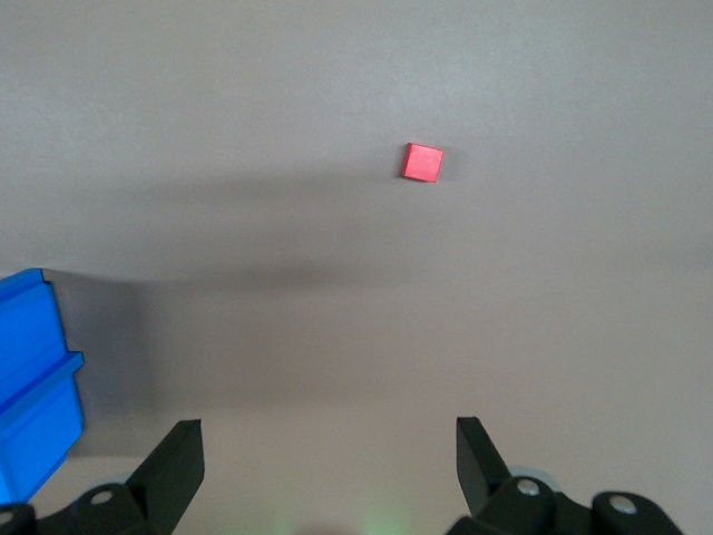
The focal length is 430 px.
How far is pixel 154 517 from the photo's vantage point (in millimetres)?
116

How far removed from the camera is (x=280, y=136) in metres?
0.48

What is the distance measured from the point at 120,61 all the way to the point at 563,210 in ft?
1.70

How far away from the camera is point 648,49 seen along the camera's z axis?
0.45 m

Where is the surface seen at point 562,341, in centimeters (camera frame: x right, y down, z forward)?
(26.0, 9.3, 55.1)

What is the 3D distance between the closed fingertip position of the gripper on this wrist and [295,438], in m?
0.48

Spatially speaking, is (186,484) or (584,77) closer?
(186,484)

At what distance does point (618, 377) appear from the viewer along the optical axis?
0.56m

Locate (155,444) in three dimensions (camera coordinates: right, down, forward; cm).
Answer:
(-28.9, 24.8, 60.7)

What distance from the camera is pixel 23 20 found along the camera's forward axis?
0.45 meters

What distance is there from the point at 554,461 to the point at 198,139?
632 millimetres

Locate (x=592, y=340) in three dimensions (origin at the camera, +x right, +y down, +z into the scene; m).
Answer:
(0.299, 0.091, 0.550)

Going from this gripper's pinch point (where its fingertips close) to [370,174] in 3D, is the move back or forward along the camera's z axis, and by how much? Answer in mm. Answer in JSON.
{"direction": "forward", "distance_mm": 327}

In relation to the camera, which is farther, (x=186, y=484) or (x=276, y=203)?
(x=276, y=203)

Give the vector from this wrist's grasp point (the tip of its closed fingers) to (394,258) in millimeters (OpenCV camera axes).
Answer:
(54, -73, 356)

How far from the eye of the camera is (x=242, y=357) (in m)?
0.56

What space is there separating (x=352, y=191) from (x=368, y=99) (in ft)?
0.33

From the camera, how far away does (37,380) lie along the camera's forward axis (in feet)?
1.63

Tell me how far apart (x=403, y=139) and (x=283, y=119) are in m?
0.14

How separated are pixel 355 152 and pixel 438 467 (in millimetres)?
449

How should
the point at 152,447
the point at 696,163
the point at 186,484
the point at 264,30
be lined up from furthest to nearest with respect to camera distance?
the point at 152,447 > the point at 696,163 > the point at 264,30 > the point at 186,484

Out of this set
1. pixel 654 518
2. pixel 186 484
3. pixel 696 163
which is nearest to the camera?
pixel 654 518

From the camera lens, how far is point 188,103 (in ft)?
1.54

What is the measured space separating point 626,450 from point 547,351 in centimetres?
20.4

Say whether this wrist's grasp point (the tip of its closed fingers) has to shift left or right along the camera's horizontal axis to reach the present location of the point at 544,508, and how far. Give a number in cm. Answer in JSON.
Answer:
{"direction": "right", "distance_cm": 5.3}

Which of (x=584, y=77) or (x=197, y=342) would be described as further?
(x=197, y=342)

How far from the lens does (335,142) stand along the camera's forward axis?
0.48 metres
